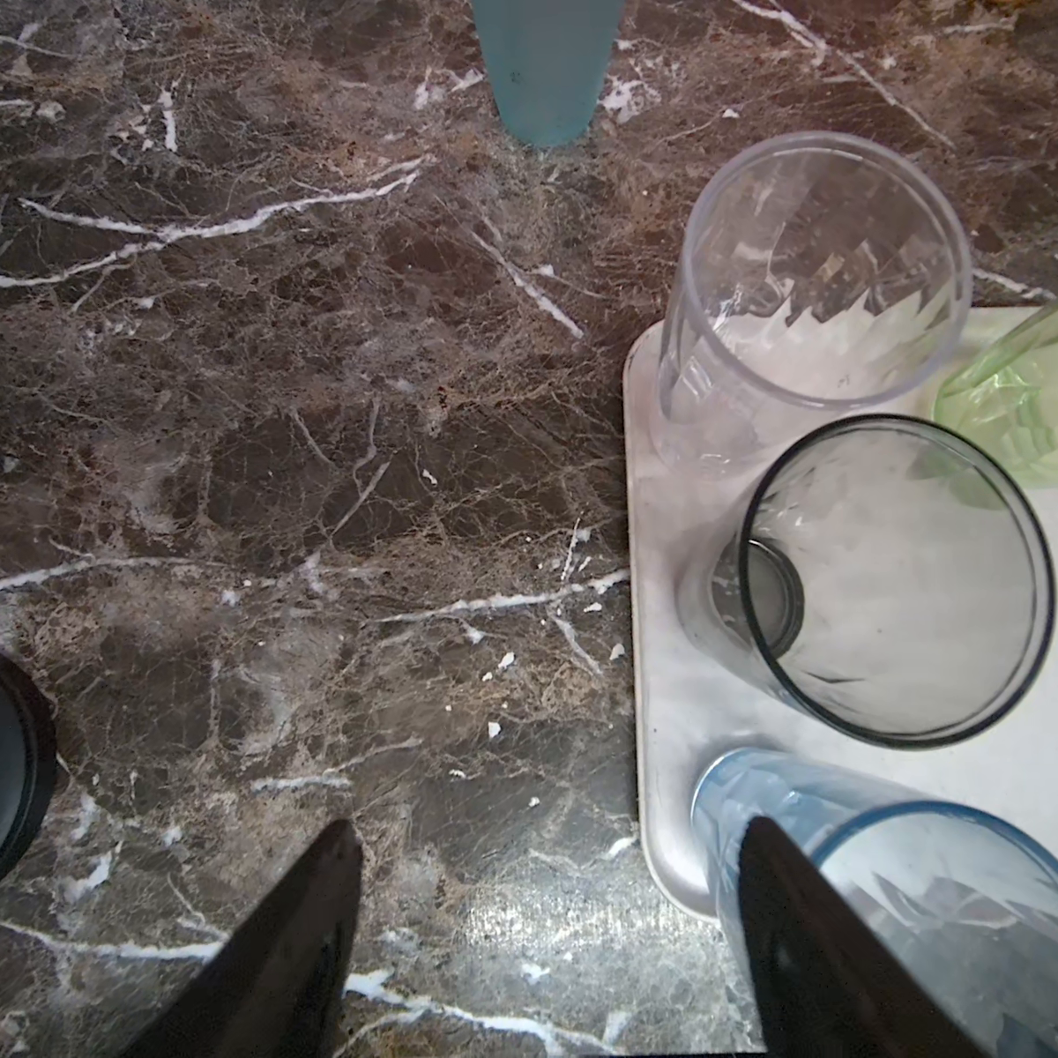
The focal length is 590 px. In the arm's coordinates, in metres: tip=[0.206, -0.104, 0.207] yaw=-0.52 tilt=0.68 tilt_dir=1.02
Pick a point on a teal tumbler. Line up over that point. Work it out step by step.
Teal tumbler: at (546, 41)
Going straight down, the gripper lands at: (536, 717)
Offset right in the image ≈ 0.005 m
Offset up in the image ≈ 0.290 m
Image right, in the arm's axes = (cos(yaw), sin(yaw)) = (cos(-0.52), sin(-0.52)) = (0.868, -0.497)
Image up, in the arm's axes = (-sin(yaw), cos(yaw)) = (0.497, 0.868)
Move = offset right × image right + offset up × image up = 0.005 × (0.868, -0.497) + 0.290 × (0.497, 0.868) = (0.148, 0.249) m
Goal = tip + move = (0.206, -0.104) + (0.148, 0.249) = (0.354, 0.145) m
Distance to move = √(0.148² + 0.249²) = 0.290 m
Lined up before moving (within 0.02 m)? 0.290 ≥ 0.02, so no
